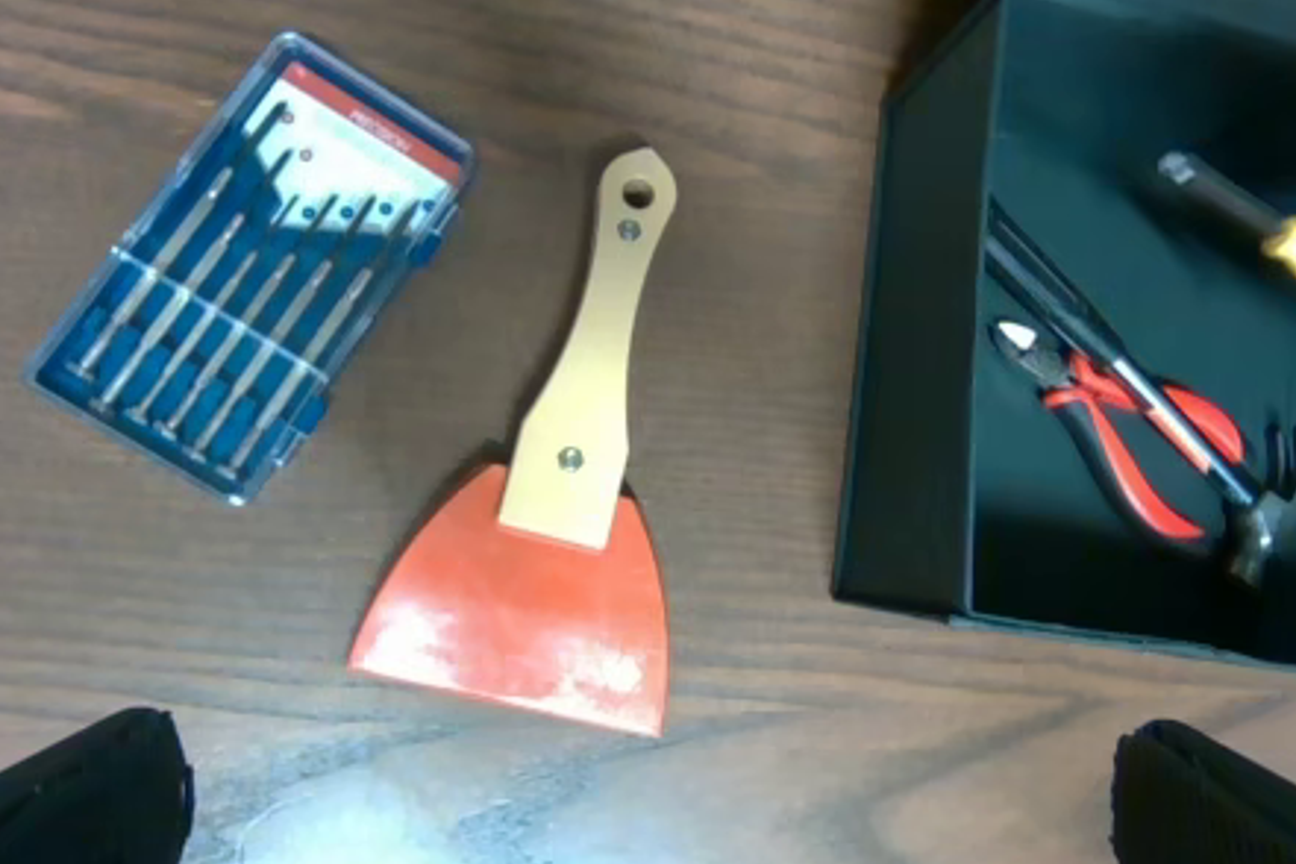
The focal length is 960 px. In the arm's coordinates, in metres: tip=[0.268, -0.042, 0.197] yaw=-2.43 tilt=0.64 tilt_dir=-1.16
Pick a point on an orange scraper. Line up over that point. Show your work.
Orange scraper: pixel (518, 606)
Going straight down, the gripper lands at: (503, 642)
Offset right in the image ≈ 0.004 m
Offset up in the image ≈ 0.011 m
Image right, in the arm's axes = (cos(yaw), sin(yaw)) = (cos(-2.43), sin(-2.43)) = (-0.757, -0.653)
Image up, in the arm's axes = (-sin(yaw), cos(yaw)) = (0.653, -0.757)
Move = offset right * image right + offset up * image up = 0.004 * (-0.757, -0.653) + 0.011 * (0.653, -0.757) = (0.004, -0.011) m
Goal = tip + move = (0.268, -0.042) + (0.004, -0.011) = (0.272, -0.053) m
Length of the move = sqrt(0.004^2 + (-0.011)^2) = 0.012 m
Lined up to begin with (within 0.02 m)? 0.012 < 0.02, so yes
